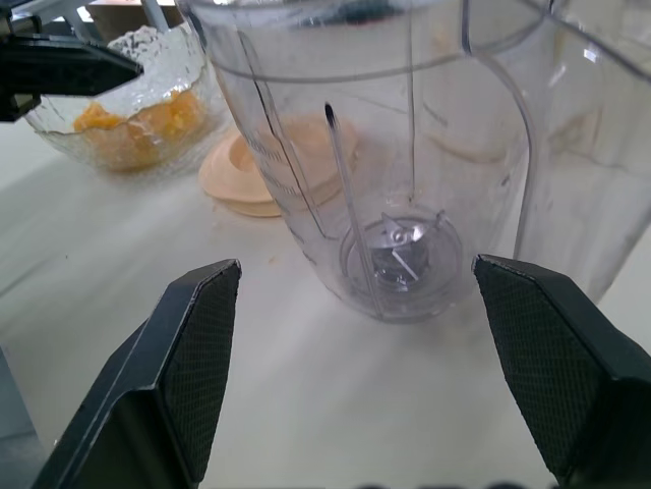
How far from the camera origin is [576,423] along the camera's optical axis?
0.212ft

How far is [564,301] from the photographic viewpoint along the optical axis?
0.229 ft

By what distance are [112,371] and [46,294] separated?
31.4 cm

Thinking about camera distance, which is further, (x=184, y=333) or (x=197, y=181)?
(x=197, y=181)

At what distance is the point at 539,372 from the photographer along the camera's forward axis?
0.074 meters

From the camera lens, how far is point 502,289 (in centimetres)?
8.8

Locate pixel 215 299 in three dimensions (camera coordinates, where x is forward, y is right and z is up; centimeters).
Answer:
(8.2, -2.2, -1.1)

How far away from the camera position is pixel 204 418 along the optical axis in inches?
2.83

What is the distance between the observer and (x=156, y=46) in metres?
0.436

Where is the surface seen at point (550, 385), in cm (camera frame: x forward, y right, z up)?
(7.0, 4.0, -2.5)

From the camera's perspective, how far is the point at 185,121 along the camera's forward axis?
39.1 centimetres

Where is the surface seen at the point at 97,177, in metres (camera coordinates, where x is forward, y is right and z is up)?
(0.405, -0.230, 0.068)

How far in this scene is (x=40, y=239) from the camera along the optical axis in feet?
1.187

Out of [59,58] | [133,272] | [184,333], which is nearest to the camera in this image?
[184,333]

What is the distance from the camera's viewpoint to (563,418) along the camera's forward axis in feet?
0.222

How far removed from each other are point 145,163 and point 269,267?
0.687 ft

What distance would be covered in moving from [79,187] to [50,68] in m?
0.215

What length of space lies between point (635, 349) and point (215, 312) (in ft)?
0.236

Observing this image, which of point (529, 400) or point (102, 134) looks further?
point (102, 134)

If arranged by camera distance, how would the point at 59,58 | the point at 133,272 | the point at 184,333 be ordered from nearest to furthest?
1. the point at 184,333
2. the point at 59,58
3. the point at 133,272

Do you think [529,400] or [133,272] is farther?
[133,272]

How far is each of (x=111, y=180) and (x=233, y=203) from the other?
158mm

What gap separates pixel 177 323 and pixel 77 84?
0.218 m
